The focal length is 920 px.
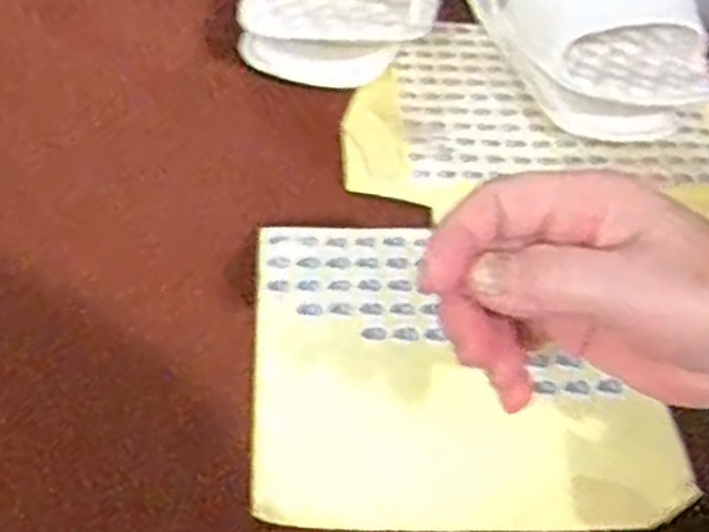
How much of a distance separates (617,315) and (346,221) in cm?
18.8

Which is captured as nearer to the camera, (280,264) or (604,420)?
(604,420)

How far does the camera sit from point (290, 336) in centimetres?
40.3

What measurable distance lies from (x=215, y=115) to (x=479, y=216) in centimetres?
23.6

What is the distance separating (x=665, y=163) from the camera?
49.4 centimetres

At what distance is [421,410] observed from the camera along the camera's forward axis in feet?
1.258

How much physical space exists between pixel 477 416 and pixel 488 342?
0.240 feet

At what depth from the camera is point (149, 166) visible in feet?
1.600

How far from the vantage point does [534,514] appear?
35.4 cm

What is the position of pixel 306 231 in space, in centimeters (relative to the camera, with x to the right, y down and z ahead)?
(-2.3, -1.6, 44.1)

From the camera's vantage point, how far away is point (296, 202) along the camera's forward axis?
1.515ft

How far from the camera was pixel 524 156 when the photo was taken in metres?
0.495

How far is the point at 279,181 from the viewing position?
0.469 meters

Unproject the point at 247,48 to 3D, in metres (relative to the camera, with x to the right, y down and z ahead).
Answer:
(-0.063, -0.128, 0.533)

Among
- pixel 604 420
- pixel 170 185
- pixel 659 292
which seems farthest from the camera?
pixel 170 185

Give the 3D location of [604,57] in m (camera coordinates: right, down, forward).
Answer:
(0.140, -0.117, 0.515)

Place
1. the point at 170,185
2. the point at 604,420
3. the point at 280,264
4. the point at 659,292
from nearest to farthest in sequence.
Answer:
the point at 659,292
the point at 604,420
the point at 280,264
the point at 170,185

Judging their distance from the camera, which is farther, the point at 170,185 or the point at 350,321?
the point at 170,185

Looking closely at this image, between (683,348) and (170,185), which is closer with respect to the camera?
(683,348)

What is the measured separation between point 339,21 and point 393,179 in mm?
98

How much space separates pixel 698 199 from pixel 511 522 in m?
0.222

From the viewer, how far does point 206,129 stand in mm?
499

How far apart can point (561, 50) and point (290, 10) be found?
0.155m
